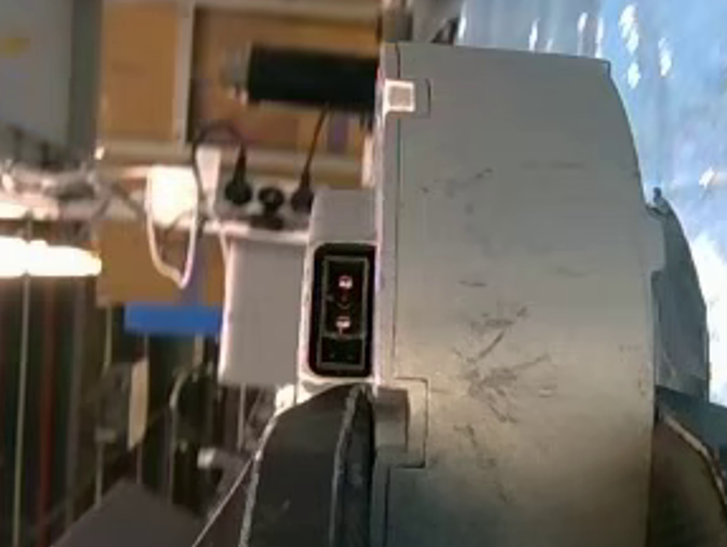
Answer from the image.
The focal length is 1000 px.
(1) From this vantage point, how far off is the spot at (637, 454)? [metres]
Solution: Roughly 0.09 m from the viewpoint.
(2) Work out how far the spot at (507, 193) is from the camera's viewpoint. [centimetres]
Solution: Depth: 10 cm.
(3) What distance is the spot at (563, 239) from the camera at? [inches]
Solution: I'd say 4 in.
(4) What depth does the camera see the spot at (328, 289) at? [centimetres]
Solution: Its depth is about 11 cm.
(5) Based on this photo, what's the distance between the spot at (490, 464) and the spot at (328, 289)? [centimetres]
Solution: 3 cm
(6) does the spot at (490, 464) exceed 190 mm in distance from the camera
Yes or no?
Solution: no
